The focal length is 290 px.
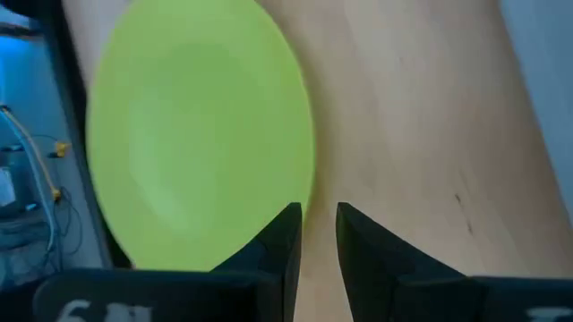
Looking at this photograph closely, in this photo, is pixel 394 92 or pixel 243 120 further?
pixel 243 120

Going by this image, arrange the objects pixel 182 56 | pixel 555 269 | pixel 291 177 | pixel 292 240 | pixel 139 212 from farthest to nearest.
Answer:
pixel 139 212 → pixel 182 56 → pixel 291 177 → pixel 555 269 → pixel 292 240

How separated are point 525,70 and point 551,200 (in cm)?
5.7

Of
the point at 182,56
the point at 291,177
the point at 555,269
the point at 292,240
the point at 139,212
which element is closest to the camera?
the point at 292,240

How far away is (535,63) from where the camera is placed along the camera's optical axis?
0.400 ft

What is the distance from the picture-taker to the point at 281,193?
0.188 meters

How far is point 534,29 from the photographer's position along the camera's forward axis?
12.1 centimetres

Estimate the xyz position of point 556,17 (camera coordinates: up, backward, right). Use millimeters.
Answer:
(59, -117, 109)

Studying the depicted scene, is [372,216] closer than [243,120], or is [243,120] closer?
[372,216]

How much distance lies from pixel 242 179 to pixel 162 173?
88mm

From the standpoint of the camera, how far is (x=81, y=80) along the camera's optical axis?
1.056ft

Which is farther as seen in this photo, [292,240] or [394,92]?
[394,92]

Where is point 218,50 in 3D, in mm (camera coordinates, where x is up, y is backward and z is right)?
(80, -205, -51)

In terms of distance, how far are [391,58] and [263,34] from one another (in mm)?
81

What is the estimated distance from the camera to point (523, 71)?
4.91 inches

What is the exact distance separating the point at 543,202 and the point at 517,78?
0.055m

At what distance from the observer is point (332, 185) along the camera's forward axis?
0.173 meters

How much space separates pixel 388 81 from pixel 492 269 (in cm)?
10.2

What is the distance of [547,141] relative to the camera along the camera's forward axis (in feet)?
0.400

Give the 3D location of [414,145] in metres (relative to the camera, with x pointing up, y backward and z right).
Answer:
(0.009, -0.147, 0.064)

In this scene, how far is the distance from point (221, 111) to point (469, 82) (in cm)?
15.4

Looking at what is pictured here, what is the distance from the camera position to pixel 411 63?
146mm

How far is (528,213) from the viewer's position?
4.96 inches
